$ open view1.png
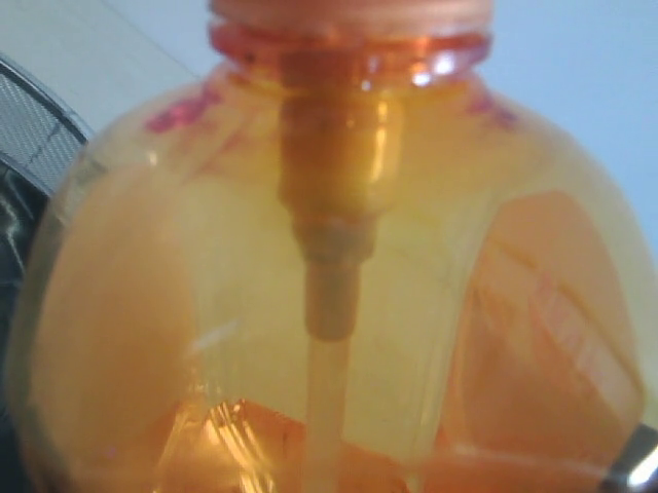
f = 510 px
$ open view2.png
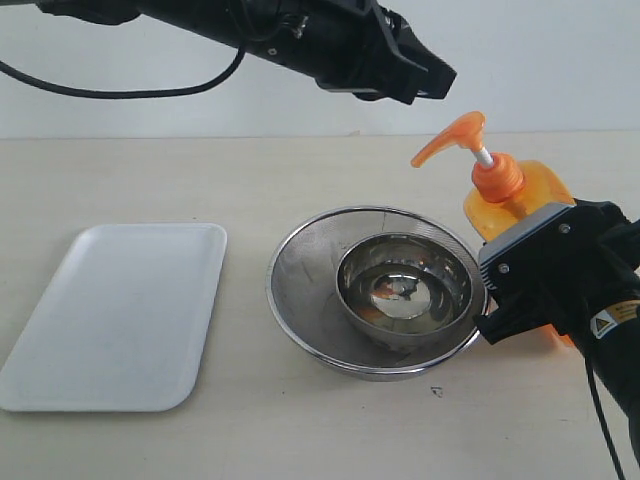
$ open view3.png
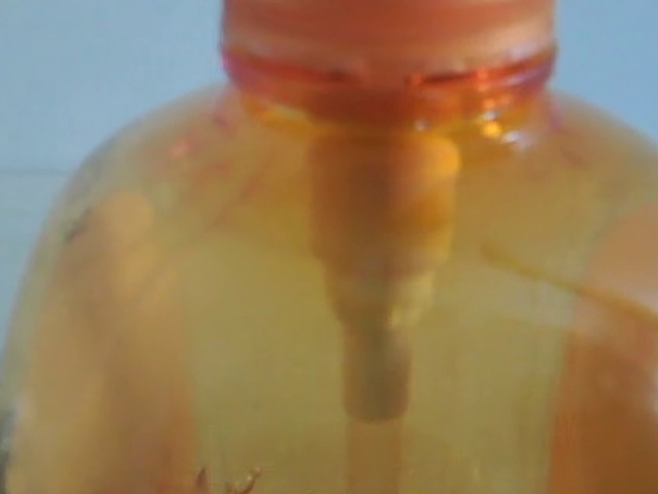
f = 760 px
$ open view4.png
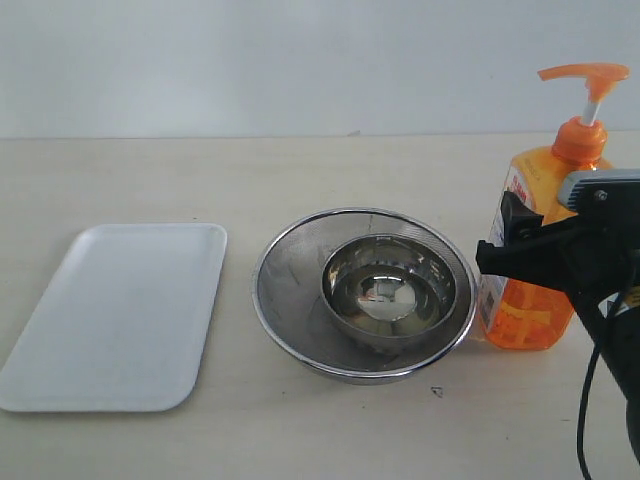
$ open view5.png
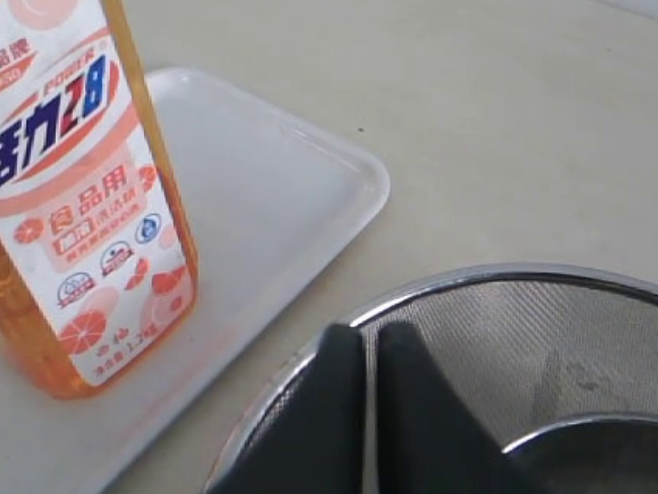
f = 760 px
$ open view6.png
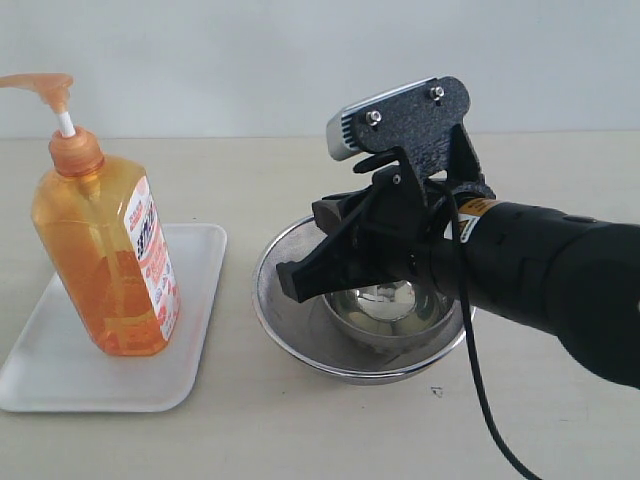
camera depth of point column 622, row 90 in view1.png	0.430 m
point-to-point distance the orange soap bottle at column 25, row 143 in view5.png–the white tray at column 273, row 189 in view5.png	0.191 m
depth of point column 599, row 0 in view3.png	0.449 m
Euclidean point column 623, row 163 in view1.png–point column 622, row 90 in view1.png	0.066 m
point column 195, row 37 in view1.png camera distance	0.476 m
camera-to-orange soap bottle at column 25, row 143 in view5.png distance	0.249 m
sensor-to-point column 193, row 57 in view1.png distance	0.486 m
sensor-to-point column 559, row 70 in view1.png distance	0.433 m
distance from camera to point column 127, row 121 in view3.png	0.515 m
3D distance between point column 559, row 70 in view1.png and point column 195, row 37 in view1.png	0.325 m
